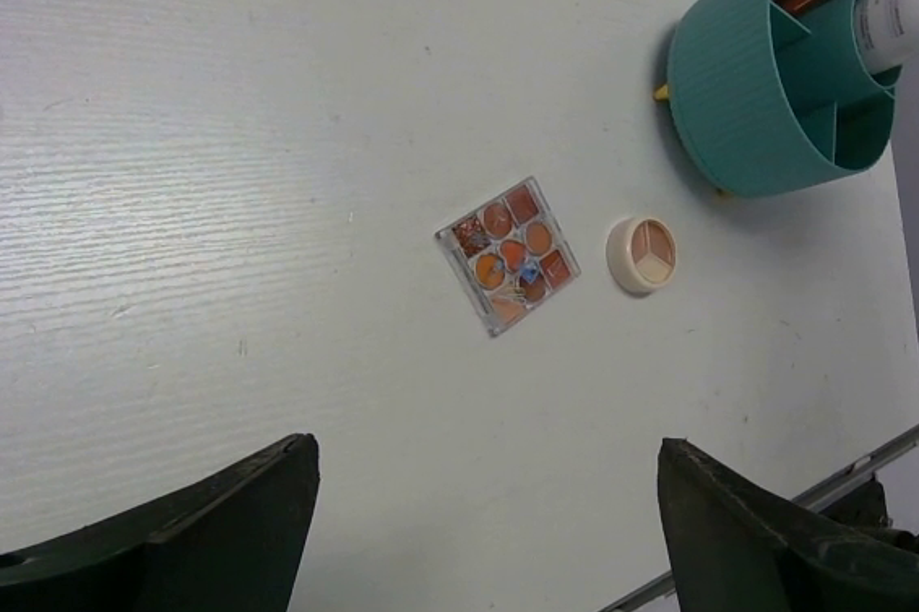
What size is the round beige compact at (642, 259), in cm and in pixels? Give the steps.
Actual size ≈ 4.8 cm
Edge pixels: (642, 218), (642, 293)
Size in the image = 293 - 218 = 75 px
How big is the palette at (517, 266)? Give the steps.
Actual size ≈ 6.5 cm
Edge pixels: (483, 205), (539, 304)
Size in the image = √((539 - 483)² + (304 - 205)²) = 114 px
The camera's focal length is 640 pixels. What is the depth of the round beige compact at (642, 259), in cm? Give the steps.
Depth = focal length · actual size / size in the image = 640 · 4.8 / 75 = 41.0 cm
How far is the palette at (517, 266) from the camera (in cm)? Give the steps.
Depth = focal length · actual size / size in the image = 640 · 6.5 / 114 = 36.5 cm
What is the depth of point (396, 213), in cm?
32.9
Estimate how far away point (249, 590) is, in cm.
11.2
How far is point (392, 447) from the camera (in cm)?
32.4
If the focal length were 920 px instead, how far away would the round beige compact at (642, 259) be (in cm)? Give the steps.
Depth = focal length · actual size / size in the image = 920 · 4.8 / 75 = 58.9 cm
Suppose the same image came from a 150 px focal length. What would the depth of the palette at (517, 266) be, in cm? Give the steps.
Depth = focal length · actual size / size in the image = 150 · 6.5 / 114 = 8.6 cm
